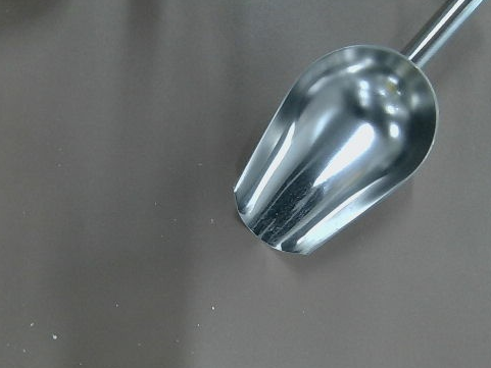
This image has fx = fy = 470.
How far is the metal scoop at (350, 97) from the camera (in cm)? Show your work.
Physical span: about 9.2 cm
Opposite edges: (308, 69), (429, 150)
Span in the image = sqrt((429 - 308)^2 + (150 - 69)^2) = 146 px
Depth = focal length * physical span / span in the image = 470 * 9.2 / 146 = 29.6 cm
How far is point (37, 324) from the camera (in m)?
0.35
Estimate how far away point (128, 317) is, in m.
0.34
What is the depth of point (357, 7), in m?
0.34
